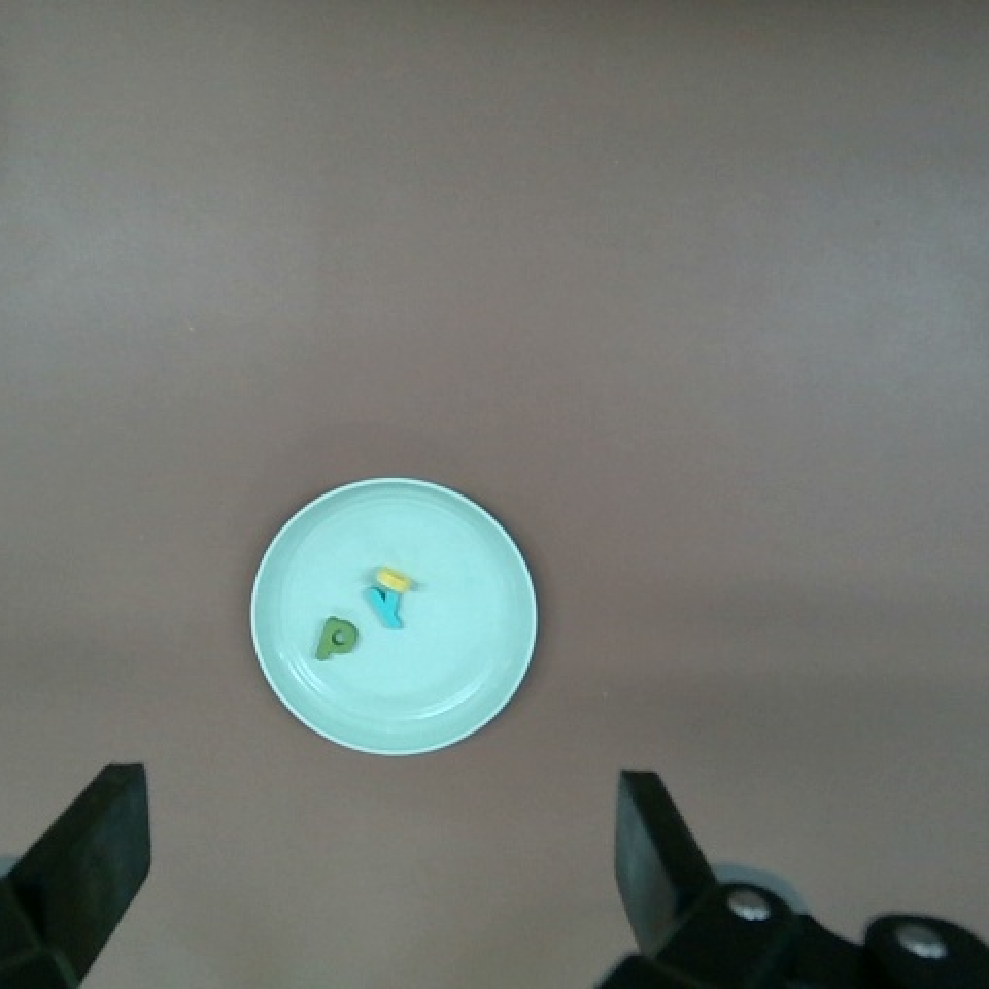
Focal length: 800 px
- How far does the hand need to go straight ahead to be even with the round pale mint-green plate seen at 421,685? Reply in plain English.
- Along the tool axis, the round pale mint-green plate seen at 421,685 sits beyond the tool tip by 40.5 centimetres.
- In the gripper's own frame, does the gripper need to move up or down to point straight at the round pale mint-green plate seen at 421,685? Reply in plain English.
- In gripper coordinates, pointing straight at the round pale mint-green plate seen at 421,685 requires the gripper to move down.
